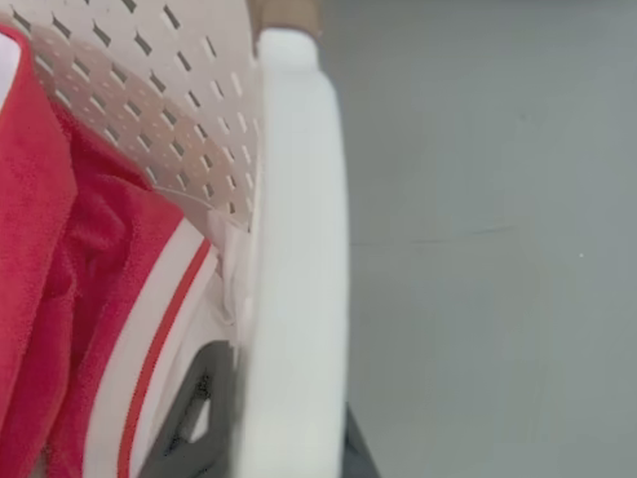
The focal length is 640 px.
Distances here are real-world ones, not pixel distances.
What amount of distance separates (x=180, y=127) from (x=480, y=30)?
0.133m

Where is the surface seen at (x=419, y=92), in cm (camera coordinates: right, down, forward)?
(3.7, -5.5, 25.3)

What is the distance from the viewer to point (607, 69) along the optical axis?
0.822 feet

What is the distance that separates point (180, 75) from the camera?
16.8 cm

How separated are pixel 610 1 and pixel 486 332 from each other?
0.444 ft

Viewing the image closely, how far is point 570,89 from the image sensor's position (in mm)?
249

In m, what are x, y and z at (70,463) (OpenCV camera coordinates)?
(-0.069, 0.063, 0.166)

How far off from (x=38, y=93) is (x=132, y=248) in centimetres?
5.1

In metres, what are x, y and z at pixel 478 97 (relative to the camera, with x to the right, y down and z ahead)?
(0.059, -0.052, 0.251)

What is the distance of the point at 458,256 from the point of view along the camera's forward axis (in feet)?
0.764

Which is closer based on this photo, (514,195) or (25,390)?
(25,390)

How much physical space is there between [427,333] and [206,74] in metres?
0.118

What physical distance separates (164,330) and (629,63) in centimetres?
19.4

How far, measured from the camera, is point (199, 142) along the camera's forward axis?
18.7 cm

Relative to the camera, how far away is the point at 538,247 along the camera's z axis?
0.763 ft

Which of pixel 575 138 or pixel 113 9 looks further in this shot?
pixel 575 138

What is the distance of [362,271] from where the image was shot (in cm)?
23.3

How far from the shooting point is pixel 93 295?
184mm

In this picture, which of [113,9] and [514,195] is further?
[514,195]

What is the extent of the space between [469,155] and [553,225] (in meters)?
0.039

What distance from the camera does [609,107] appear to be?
0.246 metres
